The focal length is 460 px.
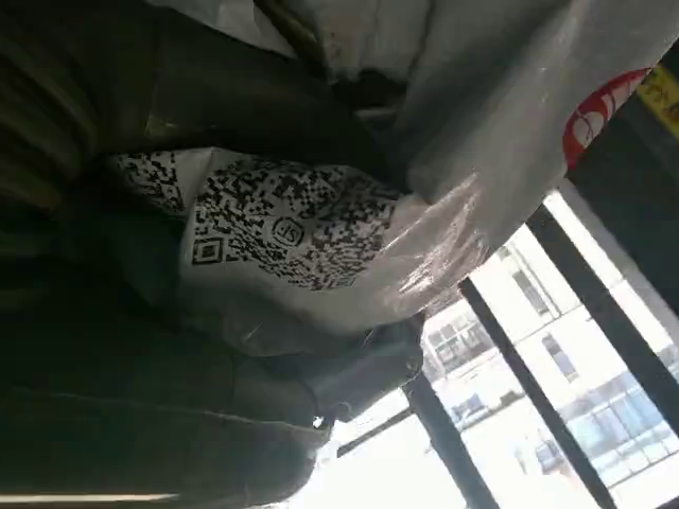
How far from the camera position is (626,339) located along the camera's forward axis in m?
2.384

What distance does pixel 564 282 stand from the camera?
2.564 metres

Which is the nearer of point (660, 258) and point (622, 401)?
point (660, 258)

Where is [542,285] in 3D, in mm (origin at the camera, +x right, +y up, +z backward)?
(1192, -184, -2591)

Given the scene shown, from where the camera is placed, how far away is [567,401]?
94.95 inches

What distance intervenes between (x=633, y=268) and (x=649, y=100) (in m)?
0.115

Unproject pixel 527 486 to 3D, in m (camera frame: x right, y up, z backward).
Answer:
(1.013, -1.250, -2.365)

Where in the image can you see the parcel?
[291,223]

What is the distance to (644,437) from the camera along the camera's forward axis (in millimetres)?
2260

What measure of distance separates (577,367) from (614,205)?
2.534 m

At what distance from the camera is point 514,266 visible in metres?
2.659

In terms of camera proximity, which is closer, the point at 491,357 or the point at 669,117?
the point at 669,117

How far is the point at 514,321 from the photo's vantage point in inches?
102.12

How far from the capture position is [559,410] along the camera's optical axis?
7.904ft

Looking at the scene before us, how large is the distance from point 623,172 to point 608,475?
2632 millimetres

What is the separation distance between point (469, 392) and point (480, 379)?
102 mm

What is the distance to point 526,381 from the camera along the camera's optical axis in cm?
249.7
